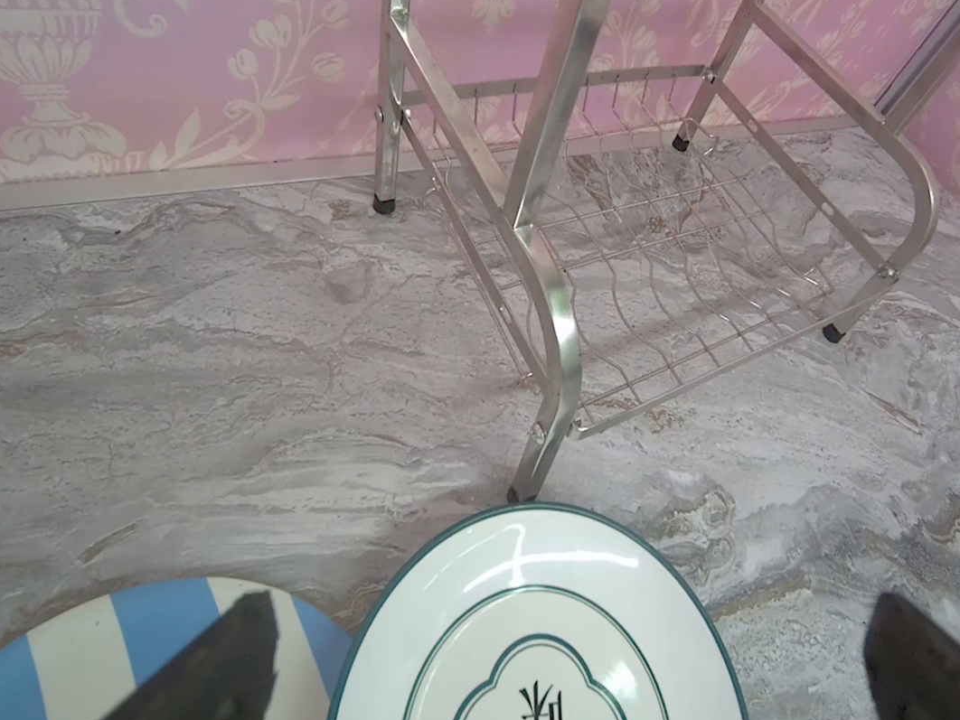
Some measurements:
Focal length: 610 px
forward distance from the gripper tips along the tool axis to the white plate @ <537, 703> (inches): 4.7
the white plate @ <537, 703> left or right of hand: left
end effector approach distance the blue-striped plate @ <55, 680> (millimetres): 96
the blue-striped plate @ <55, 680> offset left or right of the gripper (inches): 8.2 to the left
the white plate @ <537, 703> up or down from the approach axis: down
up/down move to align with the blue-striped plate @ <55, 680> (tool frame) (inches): 6.4 down
